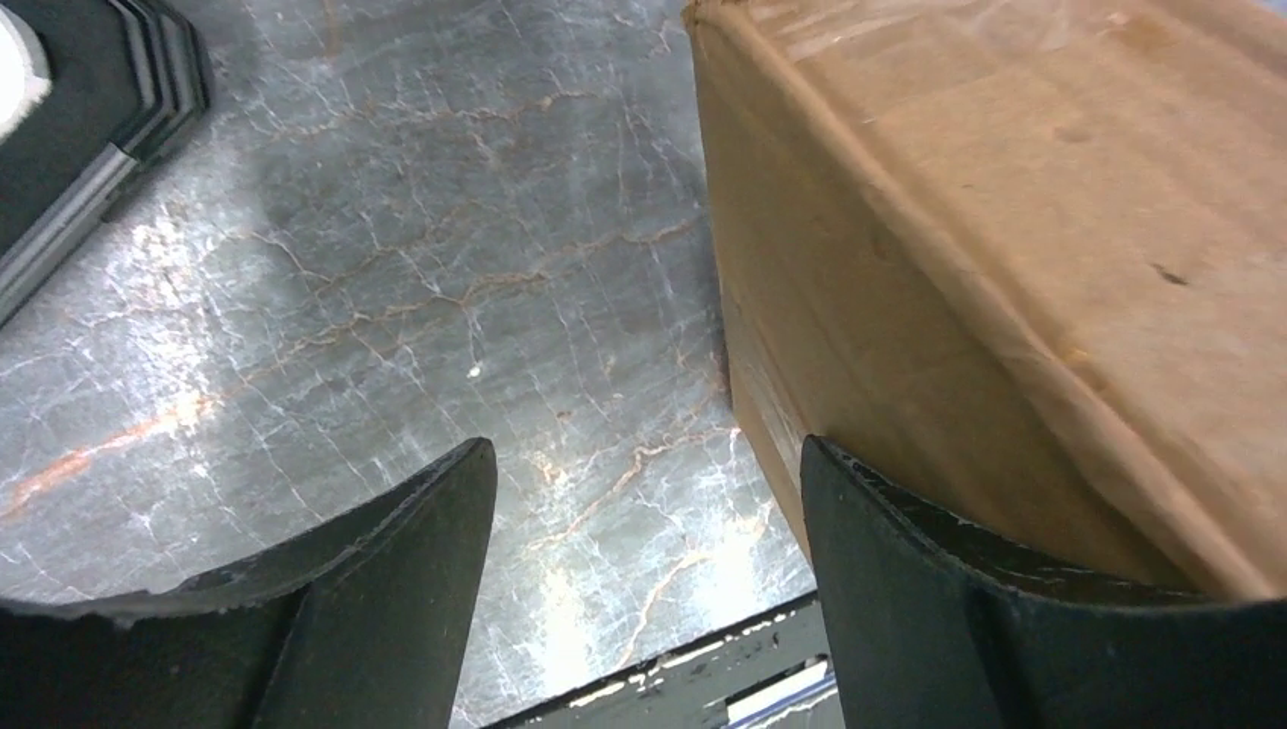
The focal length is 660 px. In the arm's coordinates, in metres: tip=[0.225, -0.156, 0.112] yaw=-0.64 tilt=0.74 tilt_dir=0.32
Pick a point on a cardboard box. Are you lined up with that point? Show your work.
Cardboard box: pixel (999, 166)
Spot straight below the gripper: (513, 344)
Offset right in the image: about 0.035 m
Offset up in the image: about 0.061 m
Image right, in the arm's axes = (cos(yaw), sin(yaw)) = (cos(-0.64), sin(-0.64)) = (0.802, -0.597)
Image up, in the arm's axes = (-sin(yaw), cos(yaw)) = (0.597, 0.802)
Move = offset right * image right + offset up * image up = 0.035 * (0.802, -0.597) + 0.061 * (0.597, 0.802) = (0.064, 0.028) m
Goal = tip + move = (0.225, -0.156) + (0.064, 0.028) = (0.289, -0.128) m
Distance to move = sqrt(0.064^2 + 0.028^2) = 0.070 m
Lined up (within 0.02 m)? 0.070 >= 0.02, so no
